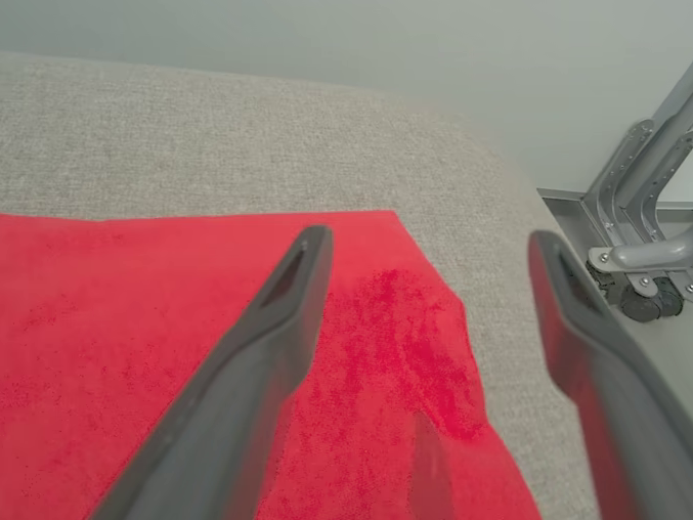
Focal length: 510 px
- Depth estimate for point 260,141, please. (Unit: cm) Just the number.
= 25.5
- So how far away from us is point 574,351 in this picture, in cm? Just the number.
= 7.9
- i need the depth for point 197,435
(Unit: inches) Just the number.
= 2.7
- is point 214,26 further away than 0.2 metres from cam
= yes
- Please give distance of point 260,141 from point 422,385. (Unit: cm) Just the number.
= 14.6
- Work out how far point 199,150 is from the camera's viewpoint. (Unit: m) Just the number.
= 0.239
